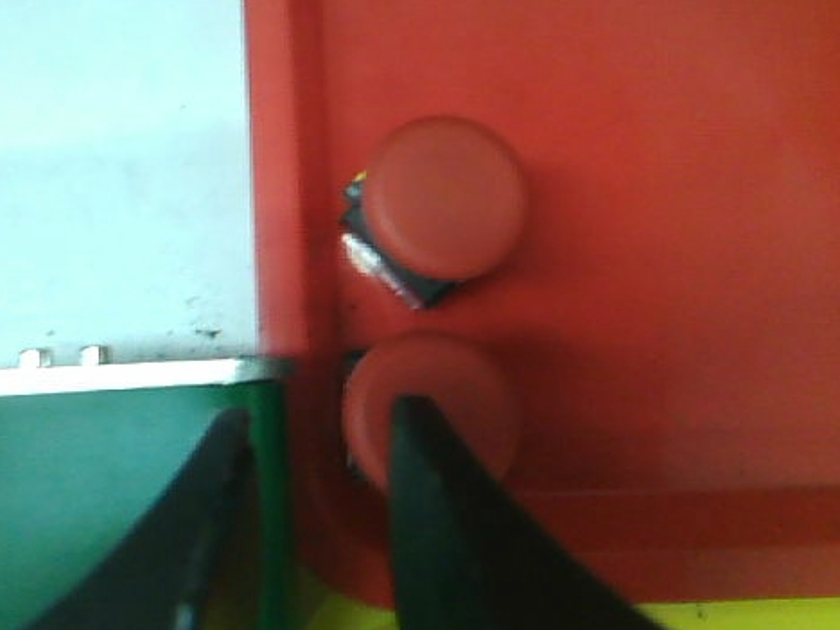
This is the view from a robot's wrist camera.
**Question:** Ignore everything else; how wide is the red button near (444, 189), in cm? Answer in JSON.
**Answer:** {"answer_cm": 3.6}

